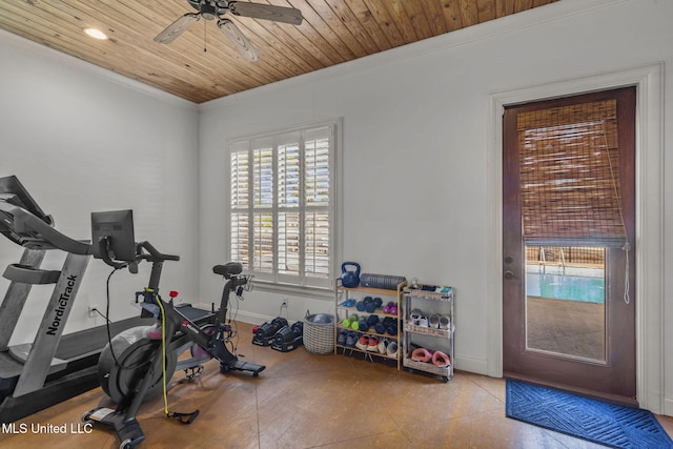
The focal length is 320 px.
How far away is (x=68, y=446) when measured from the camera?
1973 millimetres

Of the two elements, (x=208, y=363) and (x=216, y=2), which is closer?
(x=216, y=2)

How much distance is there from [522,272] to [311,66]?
306 cm

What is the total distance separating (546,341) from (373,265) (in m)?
1.66

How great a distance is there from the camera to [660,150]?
230 centimetres

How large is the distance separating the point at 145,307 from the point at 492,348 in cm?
283

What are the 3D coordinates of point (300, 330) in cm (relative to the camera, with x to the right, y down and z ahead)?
(-41, 121, 364)

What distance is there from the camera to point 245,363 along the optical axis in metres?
2.97

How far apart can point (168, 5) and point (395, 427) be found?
3.61 metres

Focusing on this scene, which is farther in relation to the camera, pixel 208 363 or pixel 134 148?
pixel 134 148

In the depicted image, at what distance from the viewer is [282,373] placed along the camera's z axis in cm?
292

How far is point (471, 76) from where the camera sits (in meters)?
2.94

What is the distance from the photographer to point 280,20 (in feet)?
6.89

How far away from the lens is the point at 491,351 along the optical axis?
2.83 m

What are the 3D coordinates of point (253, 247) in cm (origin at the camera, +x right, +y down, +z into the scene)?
(-111, 31, 428)

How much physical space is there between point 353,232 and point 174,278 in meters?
2.67

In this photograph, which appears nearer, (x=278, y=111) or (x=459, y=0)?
(x=459, y=0)

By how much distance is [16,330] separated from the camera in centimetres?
303

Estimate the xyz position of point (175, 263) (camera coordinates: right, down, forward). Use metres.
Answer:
(-2.24, 0.54, 4.43)

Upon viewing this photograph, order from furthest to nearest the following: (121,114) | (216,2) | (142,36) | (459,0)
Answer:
(121,114), (142,36), (459,0), (216,2)

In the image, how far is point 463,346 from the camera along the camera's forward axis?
296 cm

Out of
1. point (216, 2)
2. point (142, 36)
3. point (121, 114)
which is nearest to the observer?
point (216, 2)

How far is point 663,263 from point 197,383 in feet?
12.3
